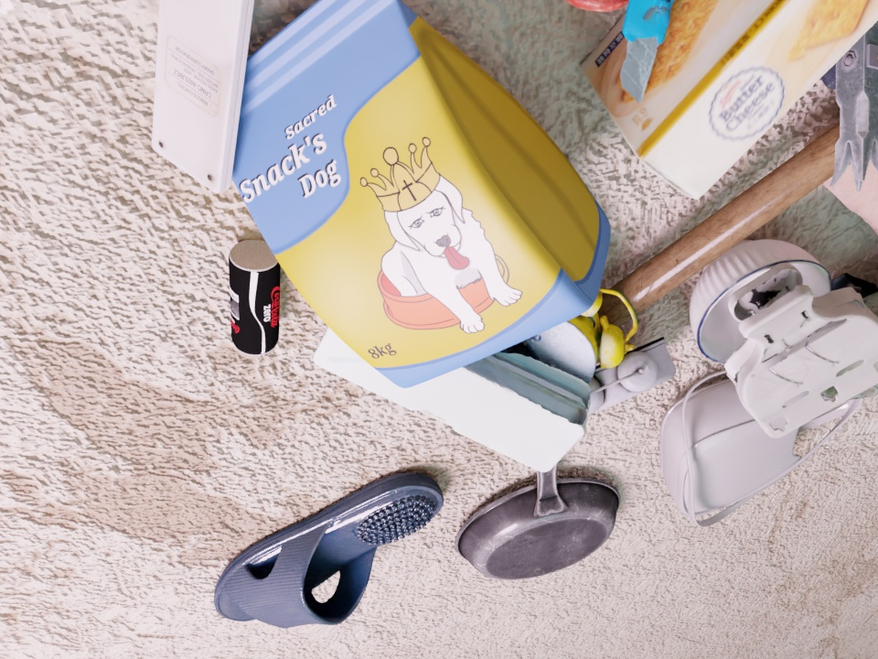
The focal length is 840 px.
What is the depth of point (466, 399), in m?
0.578
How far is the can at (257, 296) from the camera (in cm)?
56.3
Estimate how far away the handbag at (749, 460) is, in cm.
84.8
